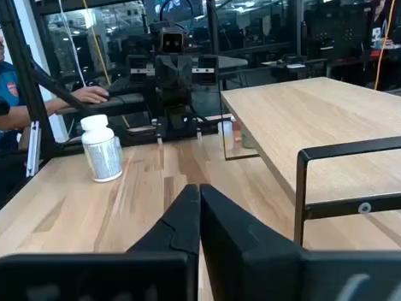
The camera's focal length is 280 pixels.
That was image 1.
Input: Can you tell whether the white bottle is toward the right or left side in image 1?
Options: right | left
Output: left
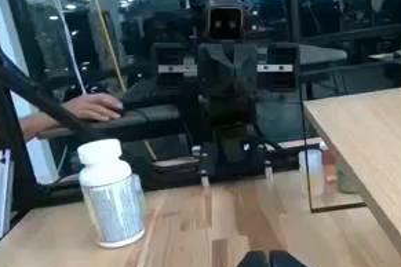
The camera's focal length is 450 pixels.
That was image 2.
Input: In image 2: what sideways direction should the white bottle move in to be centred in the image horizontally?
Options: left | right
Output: right
